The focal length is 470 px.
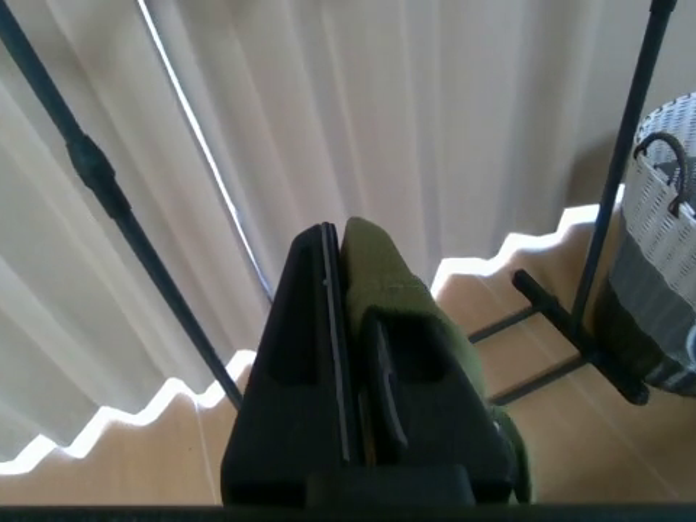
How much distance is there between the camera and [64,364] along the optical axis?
89.5cm

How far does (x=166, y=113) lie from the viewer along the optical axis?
0.671m

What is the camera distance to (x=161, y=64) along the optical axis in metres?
0.625

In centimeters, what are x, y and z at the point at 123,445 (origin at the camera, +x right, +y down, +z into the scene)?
(-54.3, 44.8, 109.0)

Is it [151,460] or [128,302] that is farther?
[151,460]

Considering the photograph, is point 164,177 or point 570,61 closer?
point 164,177

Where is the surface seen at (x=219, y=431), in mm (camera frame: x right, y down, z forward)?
(-309, 409, 1104)

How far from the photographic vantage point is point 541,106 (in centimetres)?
93.7

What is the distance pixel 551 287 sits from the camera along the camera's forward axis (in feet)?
4.121

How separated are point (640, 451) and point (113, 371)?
1087 millimetres

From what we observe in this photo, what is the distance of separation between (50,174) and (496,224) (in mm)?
903

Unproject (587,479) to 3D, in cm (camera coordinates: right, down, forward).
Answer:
(46.7, 42.9, 96.7)

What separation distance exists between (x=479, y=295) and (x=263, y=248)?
0.651 metres

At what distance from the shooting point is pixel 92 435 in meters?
1.103

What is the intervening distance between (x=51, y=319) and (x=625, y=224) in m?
1.080

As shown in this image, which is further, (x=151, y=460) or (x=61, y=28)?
(x=151, y=460)

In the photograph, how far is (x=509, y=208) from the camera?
3.600 feet

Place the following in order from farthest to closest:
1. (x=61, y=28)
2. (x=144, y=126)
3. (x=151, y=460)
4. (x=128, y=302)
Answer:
1. (x=151, y=460)
2. (x=128, y=302)
3. (x=144, y=126)
4. (x=61, y=28)

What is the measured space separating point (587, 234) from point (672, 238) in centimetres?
49.5

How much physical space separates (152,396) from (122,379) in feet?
0.377

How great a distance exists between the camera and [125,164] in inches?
26.84

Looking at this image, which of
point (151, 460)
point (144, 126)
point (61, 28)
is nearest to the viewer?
point (61, 28)

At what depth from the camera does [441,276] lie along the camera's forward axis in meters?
1.188
